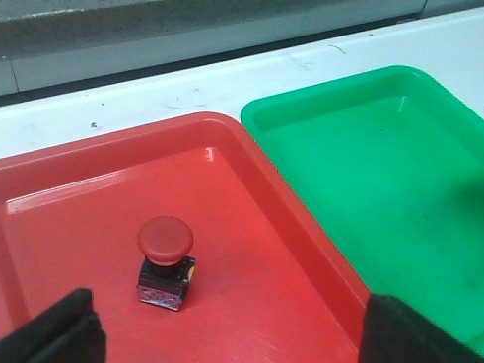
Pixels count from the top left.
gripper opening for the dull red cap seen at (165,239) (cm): 4
